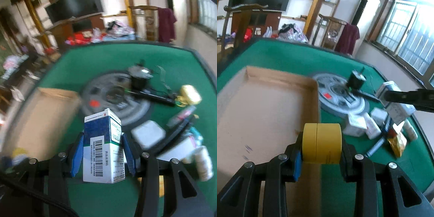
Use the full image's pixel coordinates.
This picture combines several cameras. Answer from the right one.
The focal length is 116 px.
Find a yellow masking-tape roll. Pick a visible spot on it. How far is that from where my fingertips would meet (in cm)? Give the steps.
Where the fingertips would meet: at (319, 136), depth ≈ 13.1 cm
Yellow masking-tape roll: at (322, 142), depth ≈ 9.4 cm
Ahead = object depth − fingertip depth = 9.4 − 13.1 = -3.7 cm
Right of the fingertips ≈ 0.2 cm
Down from the fingertips ≈ -0.4 cm
Straight-line distance = √(ahead² + right² + down²) = √((-3.7)² + 0.2² + (-0.4)²) = 3.7 cm
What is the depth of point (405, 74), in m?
1.155
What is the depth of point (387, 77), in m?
1.434
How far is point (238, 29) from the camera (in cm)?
56.7
